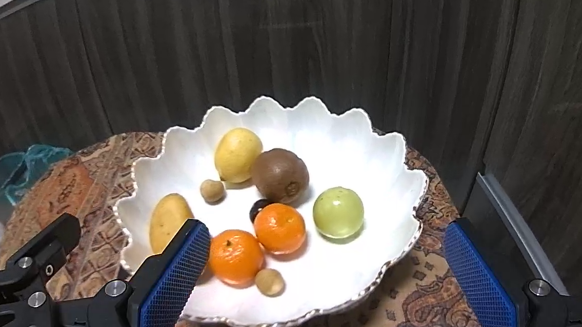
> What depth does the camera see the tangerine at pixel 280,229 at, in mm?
256
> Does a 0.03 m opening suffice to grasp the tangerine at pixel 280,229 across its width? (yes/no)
no
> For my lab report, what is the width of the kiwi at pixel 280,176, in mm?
57
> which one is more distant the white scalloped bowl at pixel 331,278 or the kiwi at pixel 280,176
kiwi
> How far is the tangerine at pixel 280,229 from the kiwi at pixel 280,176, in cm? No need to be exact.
6
